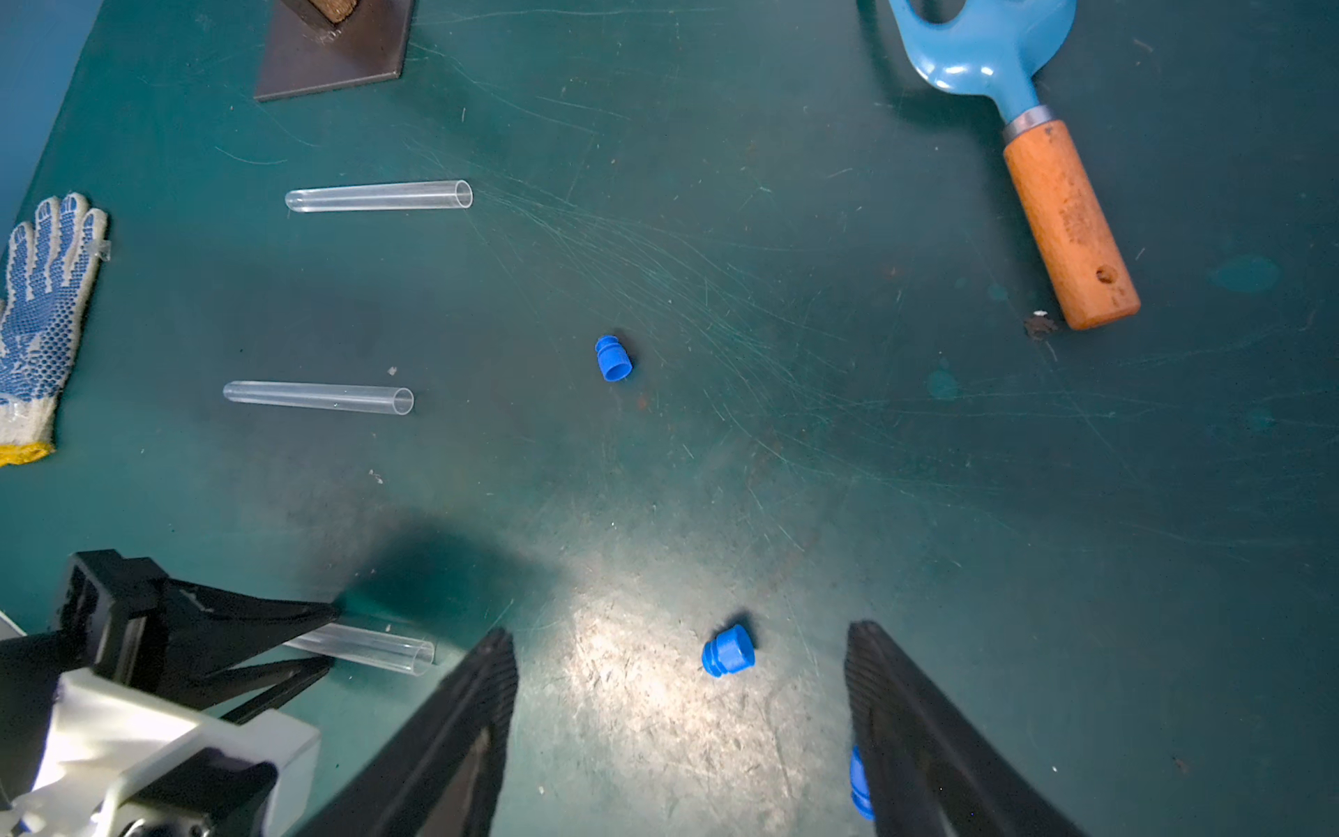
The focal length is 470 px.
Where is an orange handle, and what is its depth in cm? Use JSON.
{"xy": [1081, 254], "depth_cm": 18.7}
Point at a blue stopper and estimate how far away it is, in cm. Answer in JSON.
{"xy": [727, 655], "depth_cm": 20.5}
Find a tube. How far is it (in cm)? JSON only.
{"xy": [323, 396], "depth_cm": 30.3}
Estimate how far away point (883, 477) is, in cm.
21.0
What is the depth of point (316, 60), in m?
0.356
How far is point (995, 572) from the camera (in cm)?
19.4
